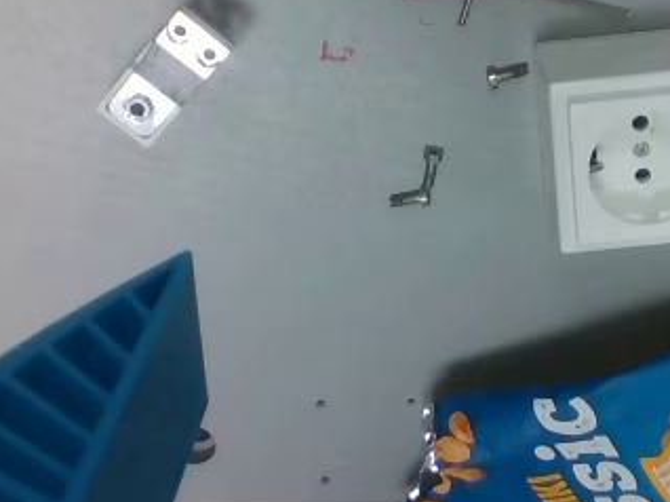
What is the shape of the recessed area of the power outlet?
Round
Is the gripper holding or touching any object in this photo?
No object is visibly held by the gripper.
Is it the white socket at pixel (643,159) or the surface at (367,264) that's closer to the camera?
Looking at the white socket at pixel (643,159) and the surface at (367,264), what sits nearer the lens is the white socket at pixel (643,159).
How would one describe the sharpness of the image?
The image is somewhat soft and low in resolution, although the main objects remain recognisable.
